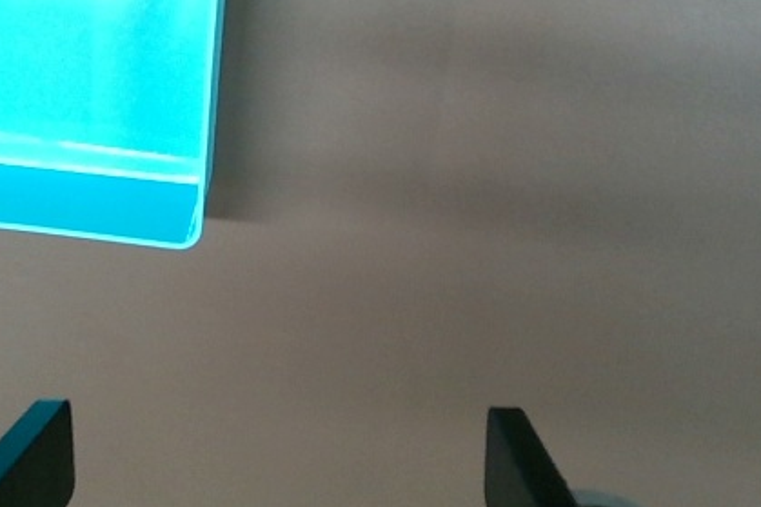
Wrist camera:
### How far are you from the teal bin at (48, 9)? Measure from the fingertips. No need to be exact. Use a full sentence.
The teal bin at (48, 9) is located 42 cm from the end effector's fingertips.

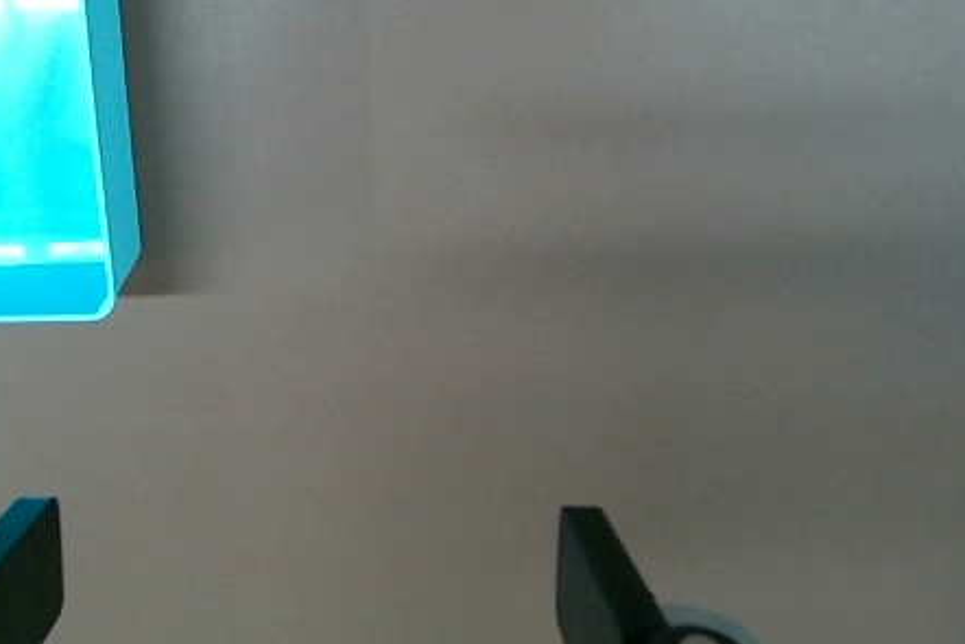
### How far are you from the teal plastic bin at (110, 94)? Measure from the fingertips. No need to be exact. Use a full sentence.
The teal plastic bin at (110, 94) is located 42 cm from the end effector's fingertips.

